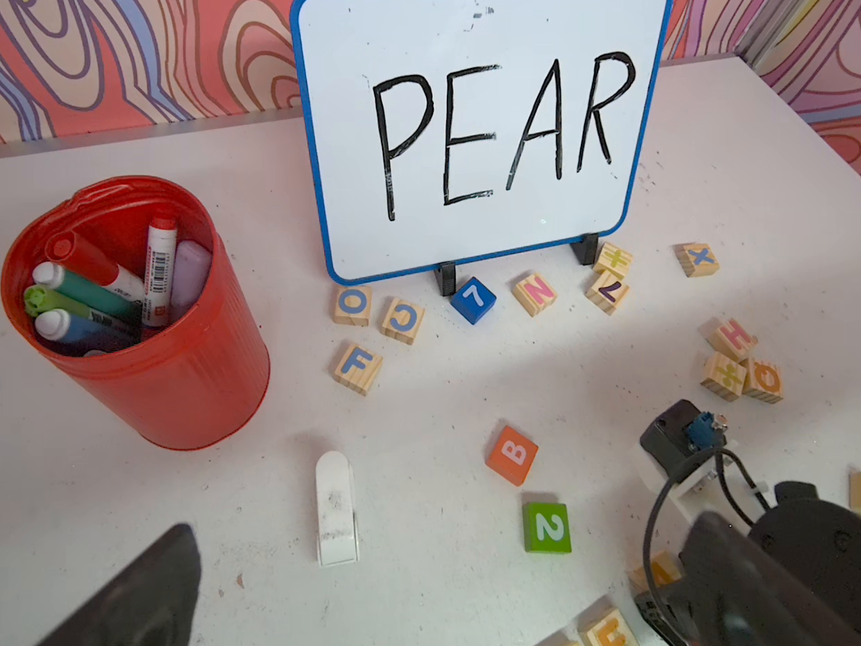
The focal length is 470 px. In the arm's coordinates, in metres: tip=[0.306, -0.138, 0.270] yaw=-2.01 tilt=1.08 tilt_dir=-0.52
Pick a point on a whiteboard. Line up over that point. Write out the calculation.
Whiteboard: at (438, 67)
Spot straight below the gripper: (366, 610)
Offset right in the image ≈ 0.026 m
Offset up in the image ≈ 0.309 m
Image right, in the arm's axes = (cos(yaw), sin(yaw)) = (cos(-2.01), sin(-2.01)) = (-0.425, -0.905)
Image up, in the arm's axes = (-sin(yaw), cos(yaw)) = (0.905, -0.425)
Move = offset right × image right + offset up × image up = 0.026 × (-0.425, -0.905) + 0.309 × (0.905, -0.425) = (0.269, -0.155) m
New position = tip + move = (0.306, -0.138) + (0.269, -0.155) = (0.575, -0.293) m
Distance to move = √(0.269² + (-0.155)²) = 0.310 m
Lined up before the move (within 0.02 m)? 0.310 ≥ 0.02, so no
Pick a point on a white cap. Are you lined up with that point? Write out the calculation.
White cap: at (53, 322)
Spot straight below the gripper: (366, 610)
Offset right in the image ≈ -0.171 m
Offset up in the image ≈ 0.111 m
Image right, in the arm's axes = (cos(yaw), sin(yaw)) = (cos(-2.01), sin(-2.01)) = (-0.425, -0.905)
Image up, in the arm's axes = (-sin(yaw), cos(yaw)) = (0.905, -0.425)
Move = offset right × image right + offset up × image up = -0.171 × (-0.425, -0.905) + 0.111 × (0.905, -0.425) = (0.173, 0.108) m
New position = tip + move = (0.306, -0.138) + (0.173, 0.108) = (0.479, -0.030) m
Distance to move = √(0.173² + 0.108²) = 0.204 m
Lined up (within 0.02 m)? 0.204 ≥ 0.02, so no
